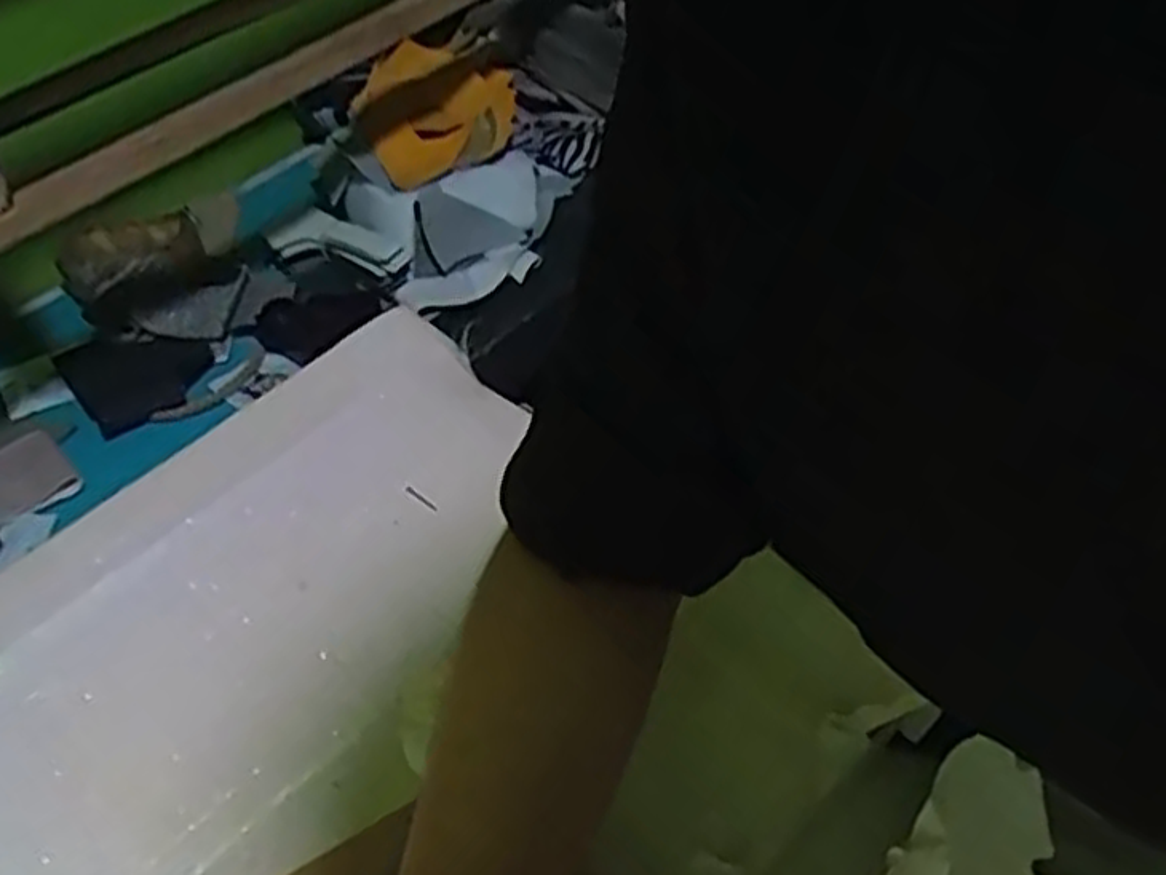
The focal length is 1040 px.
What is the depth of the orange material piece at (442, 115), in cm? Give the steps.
Endpoints: (349, 113), (515, 113)
Real span ≈ 16.7 cm
Span in the image = 515 - 349 = 166 px
Depth = focal length × real span / span in the image = 1040 × 16.7 / 166 = 104.6 cm
